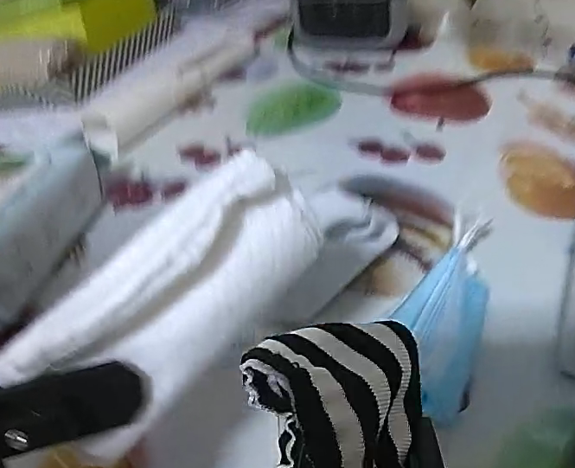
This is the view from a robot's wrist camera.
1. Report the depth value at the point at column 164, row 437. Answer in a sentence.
Its depth is about 0.226 m.
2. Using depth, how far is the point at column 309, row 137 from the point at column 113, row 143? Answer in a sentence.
It comes to 0.163 m.
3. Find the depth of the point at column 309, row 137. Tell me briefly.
About 0.402 m from the camera.
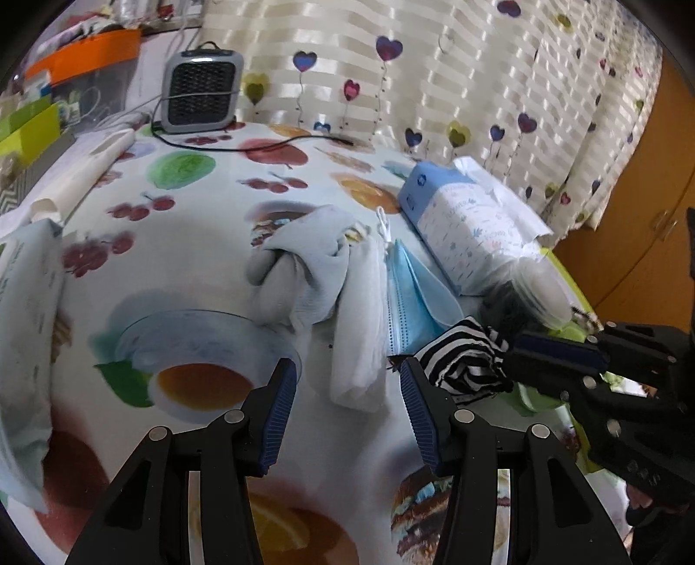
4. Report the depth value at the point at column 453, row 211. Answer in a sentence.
Its depth is about 0.212 m.
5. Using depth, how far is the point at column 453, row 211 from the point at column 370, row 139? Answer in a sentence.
It comes to 0.469 m.
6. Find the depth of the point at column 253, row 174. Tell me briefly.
About 0.252 m from the camera.
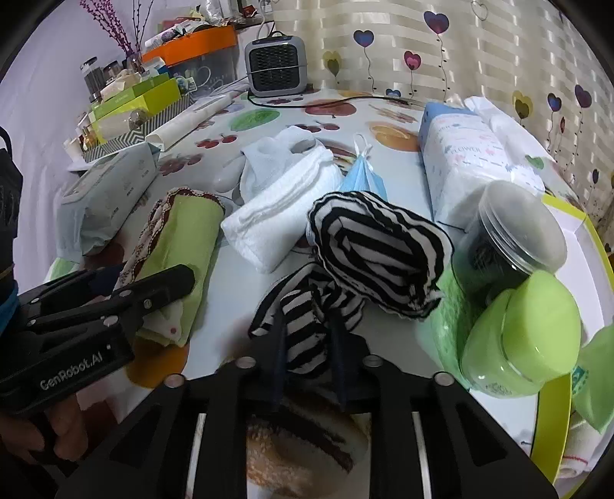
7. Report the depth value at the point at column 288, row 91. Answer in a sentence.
Its depth is about 0.385 m.
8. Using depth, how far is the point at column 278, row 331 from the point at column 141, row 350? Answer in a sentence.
It comes to 0.111 m.
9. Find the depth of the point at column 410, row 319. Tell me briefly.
About 0.125 m from the camera.
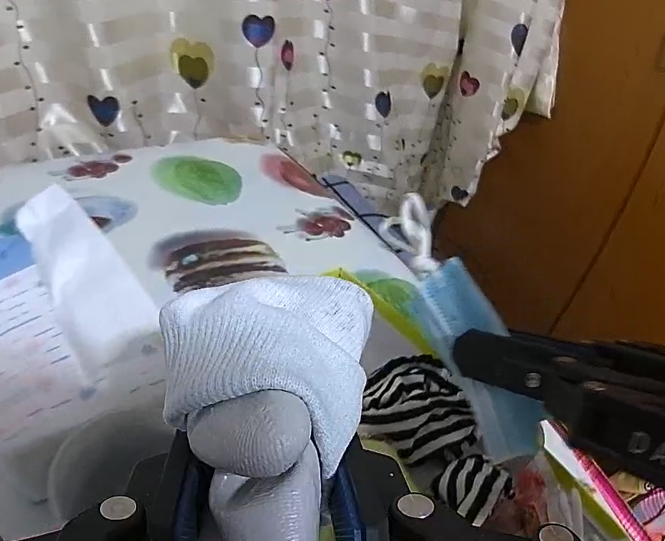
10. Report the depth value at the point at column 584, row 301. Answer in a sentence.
Its depth is about 0.886 m.
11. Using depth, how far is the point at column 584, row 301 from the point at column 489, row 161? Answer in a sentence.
It comes to 0.368 m.
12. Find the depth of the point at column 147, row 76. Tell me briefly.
About 0.554 m from the camera.
